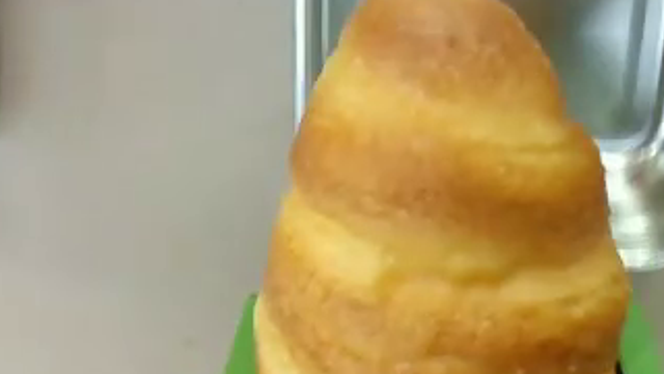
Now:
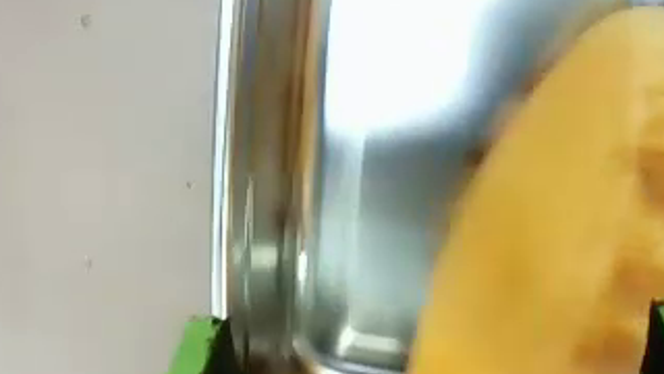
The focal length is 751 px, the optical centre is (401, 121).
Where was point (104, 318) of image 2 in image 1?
[179, 121]
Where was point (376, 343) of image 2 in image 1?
hidden
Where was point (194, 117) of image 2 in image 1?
out of view
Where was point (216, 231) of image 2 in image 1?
out of view
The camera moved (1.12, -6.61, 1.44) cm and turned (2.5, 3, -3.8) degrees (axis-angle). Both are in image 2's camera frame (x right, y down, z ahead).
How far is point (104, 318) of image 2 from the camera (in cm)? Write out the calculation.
In image 1: (179, 121)
Lens distortion: too large to triangulate
Depth: about 25.4 cm
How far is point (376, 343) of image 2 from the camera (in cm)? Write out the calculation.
In image 1: hidden, so can't triangulate
Depth: about 24.7 cm
